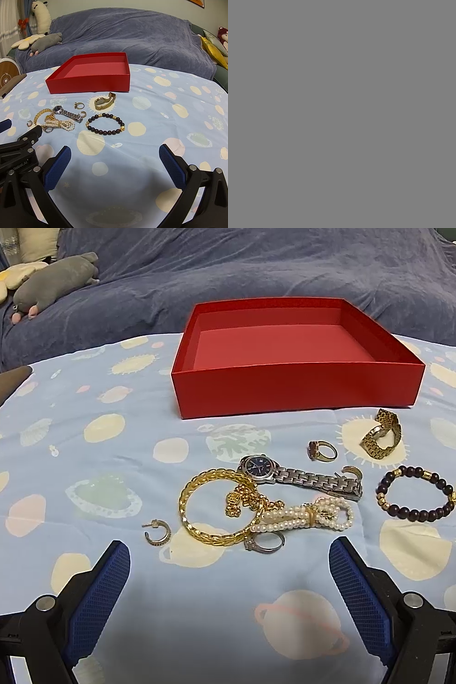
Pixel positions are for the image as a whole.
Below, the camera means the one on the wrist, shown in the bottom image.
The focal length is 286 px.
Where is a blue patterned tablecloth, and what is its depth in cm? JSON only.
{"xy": [45, 508], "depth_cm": 19.9}
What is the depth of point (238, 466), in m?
0.213
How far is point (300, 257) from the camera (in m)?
0.884
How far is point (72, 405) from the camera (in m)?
0.303
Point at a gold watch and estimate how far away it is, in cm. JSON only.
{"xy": [382, 434], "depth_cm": 22.6}
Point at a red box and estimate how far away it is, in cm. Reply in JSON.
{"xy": [297, 386], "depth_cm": 23.8}
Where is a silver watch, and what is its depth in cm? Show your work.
Position in the image: (299, 476)
Endpoints: (238, 465), (361, 486)
Apparent span = sqrt((361 - 238)^2 + (486 - 465)^2) = 125 px
Real span ≈ 9.1 cm
Distance = focal length * real span / apparent span = 286 * 9.1 / 125 = 20.8 cm
